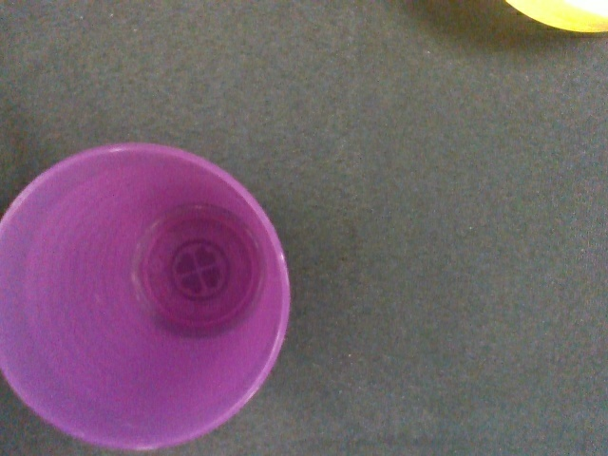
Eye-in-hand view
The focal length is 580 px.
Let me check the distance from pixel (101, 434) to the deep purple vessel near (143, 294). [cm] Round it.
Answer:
8 cm.
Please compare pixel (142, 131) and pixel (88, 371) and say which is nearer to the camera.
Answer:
Pixel (88, 371).
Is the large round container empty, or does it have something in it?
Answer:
It looks empty.
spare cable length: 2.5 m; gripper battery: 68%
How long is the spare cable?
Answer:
2.5 m
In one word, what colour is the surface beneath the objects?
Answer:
Grey
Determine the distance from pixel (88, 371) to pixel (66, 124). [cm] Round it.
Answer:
11 cm.
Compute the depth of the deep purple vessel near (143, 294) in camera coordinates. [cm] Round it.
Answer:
22 cm.
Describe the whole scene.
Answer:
A purple cup, seen from above, is on a plain dark grey surface at the left of the view. Part of a bright yellow object with a curved edge shows at the top right corner. The rest of the surface is bare.
